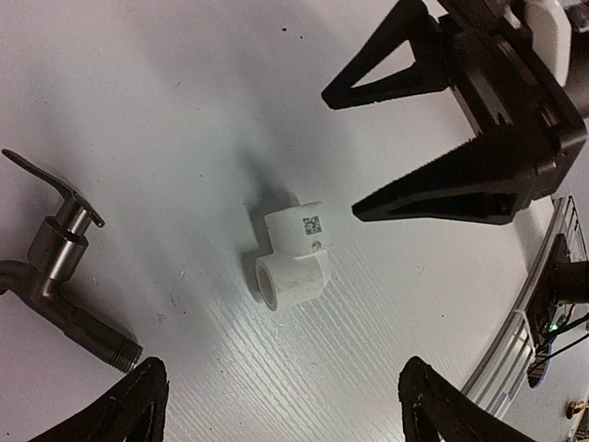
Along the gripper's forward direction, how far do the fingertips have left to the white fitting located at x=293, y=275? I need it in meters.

0.080

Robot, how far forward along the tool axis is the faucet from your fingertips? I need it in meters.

0.047

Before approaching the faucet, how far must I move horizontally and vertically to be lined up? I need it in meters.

left by 0.116, up by 0.016

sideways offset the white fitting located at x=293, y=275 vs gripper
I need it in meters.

right by 0.003

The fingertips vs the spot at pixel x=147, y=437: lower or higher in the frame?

higher

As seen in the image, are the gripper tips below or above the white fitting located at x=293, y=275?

below

